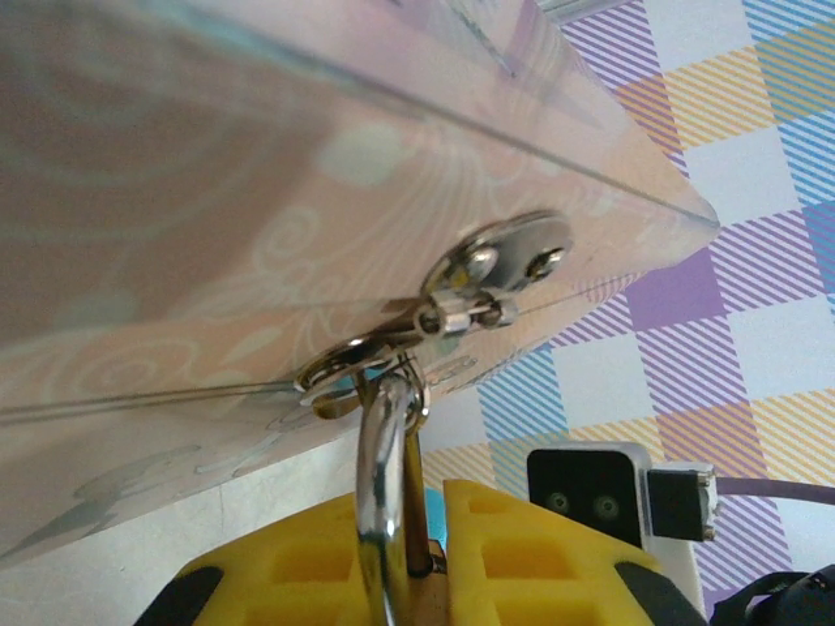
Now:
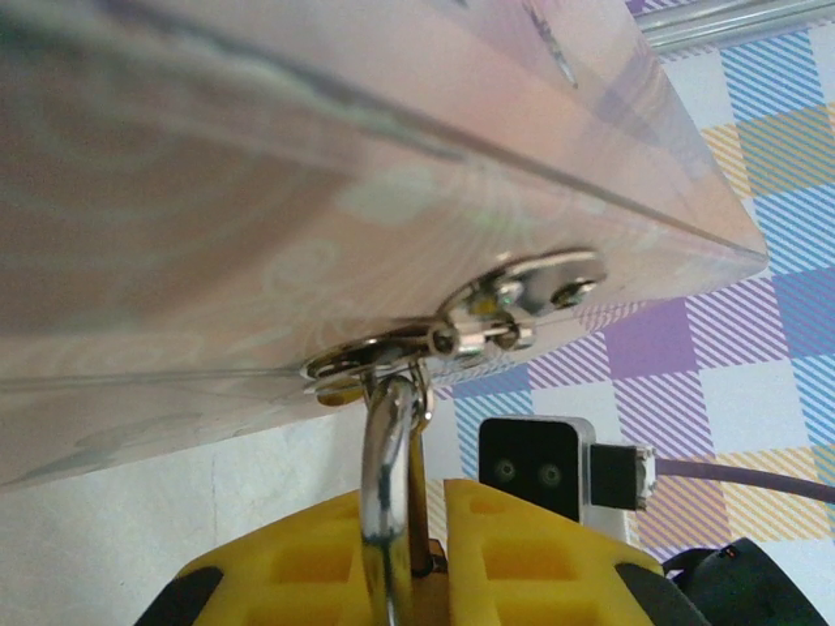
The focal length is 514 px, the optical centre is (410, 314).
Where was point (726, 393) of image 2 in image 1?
[757, 336]
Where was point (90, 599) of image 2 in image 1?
[88, 586]
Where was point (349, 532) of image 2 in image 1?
on the gripper
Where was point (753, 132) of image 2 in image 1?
[775, 52]
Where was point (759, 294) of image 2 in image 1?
[789, 228]
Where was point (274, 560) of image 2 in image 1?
on the gripper
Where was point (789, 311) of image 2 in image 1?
[824, 244]
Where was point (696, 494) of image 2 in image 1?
[730, 444]
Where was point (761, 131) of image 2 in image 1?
[784, 50]
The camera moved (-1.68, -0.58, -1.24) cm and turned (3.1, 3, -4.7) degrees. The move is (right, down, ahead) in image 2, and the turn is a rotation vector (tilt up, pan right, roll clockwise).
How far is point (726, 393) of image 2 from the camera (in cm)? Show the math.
In image 1: (757, 336)
Lens distortion: small
Without the rotation = (757, 336) rotated by (-3.1, -3, 4.7) degrees = (717, 389)
Disparity in x = 717 - 726 = -9 px, too small to triangulate
Estimated depth ≈ 53.0 cm
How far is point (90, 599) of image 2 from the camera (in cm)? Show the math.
In image 1: (88, 586)
Lens distortion: small
Without the rotation = (88, 586) rotated by (-3.1, -3, 4.7) degrees = (14, 603)
Disparity in x = 14 - 90 = -76 px
Pixels from centre = 14 - 410 = -396 px
Depth = (focal length × move right - pixels from centre × move ahead) / disparity = (514 × (-1.68) - (-396) × (-1.24)) / (-76) = (-863.52 - 491.04) / (-76) = -1354.56 / (-76) = 17.8 cm
